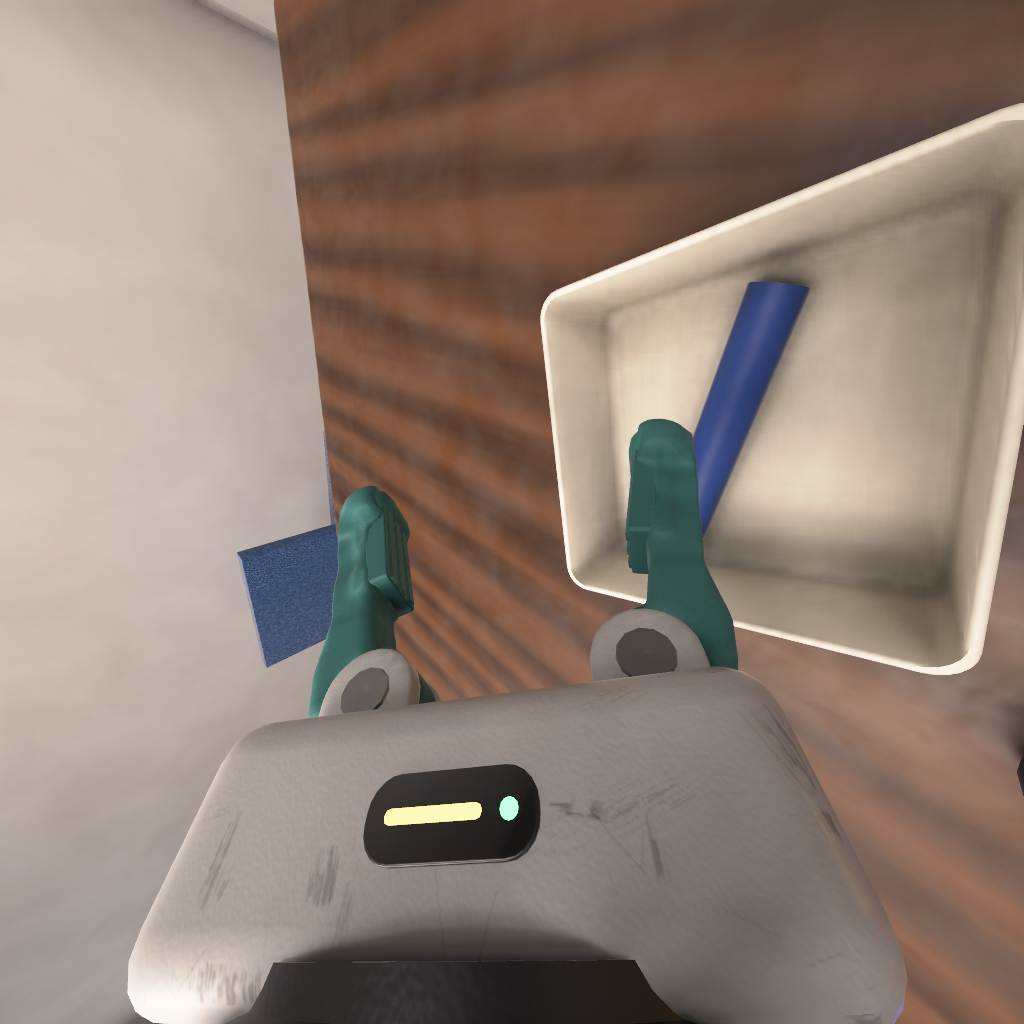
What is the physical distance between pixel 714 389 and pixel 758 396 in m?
0.02

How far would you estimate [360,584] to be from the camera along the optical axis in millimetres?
93

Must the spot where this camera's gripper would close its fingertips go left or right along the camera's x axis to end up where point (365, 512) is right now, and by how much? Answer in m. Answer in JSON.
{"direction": "left", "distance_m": 0.042}

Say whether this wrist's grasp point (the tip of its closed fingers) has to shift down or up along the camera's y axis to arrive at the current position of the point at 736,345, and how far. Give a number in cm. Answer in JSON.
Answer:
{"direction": "up", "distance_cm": 5.2}

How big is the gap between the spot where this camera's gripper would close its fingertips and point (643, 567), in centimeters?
5.0

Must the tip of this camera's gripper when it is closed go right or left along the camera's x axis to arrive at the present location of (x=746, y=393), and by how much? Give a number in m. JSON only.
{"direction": "right", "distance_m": 0.089}

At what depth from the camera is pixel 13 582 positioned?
3.389ft

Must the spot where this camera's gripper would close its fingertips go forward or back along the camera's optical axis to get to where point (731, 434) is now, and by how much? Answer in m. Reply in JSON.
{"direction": "forward", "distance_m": 0.031}

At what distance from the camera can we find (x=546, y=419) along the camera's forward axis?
0.24 m

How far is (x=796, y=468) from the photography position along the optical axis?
0.514ft

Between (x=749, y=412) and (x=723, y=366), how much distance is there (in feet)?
0.07

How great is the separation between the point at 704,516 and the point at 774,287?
88 millimetres

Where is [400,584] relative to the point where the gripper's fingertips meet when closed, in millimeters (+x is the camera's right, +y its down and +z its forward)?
(-28, 28, -23)

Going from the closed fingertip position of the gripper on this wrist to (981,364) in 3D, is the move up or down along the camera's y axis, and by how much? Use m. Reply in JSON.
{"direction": "up", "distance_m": 0.034}

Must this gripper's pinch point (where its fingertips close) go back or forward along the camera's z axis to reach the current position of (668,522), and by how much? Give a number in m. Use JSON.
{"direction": "back", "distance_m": 0.040}

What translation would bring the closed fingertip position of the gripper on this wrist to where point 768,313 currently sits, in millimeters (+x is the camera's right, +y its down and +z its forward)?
(90, -59, 12)

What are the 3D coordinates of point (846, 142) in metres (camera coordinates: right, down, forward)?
(0.110, -0.121, 0.127)

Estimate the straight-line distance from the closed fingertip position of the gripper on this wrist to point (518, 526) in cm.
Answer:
16.3

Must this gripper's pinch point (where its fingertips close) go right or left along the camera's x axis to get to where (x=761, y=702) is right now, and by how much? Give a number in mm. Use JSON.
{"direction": "right", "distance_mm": 27}

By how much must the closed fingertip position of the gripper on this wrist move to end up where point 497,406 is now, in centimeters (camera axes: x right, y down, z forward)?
(-0.9, -6.3, 14.4)
